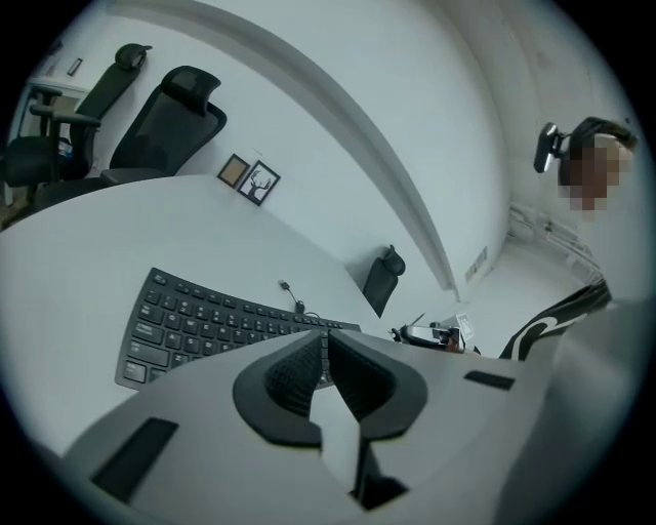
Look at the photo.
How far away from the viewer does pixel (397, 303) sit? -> 1558 mm
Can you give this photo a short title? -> Gripper over an office desk
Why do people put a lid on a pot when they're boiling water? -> A lid traps heat and steam, so the water boils sooner and uses less energy.
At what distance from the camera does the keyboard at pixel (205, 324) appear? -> 138 mm
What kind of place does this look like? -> A white-walled office
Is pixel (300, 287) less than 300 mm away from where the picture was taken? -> No
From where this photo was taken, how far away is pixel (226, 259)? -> 293 mm
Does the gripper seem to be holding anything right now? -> No, there doesn't seem to be anything held between its black jaws.
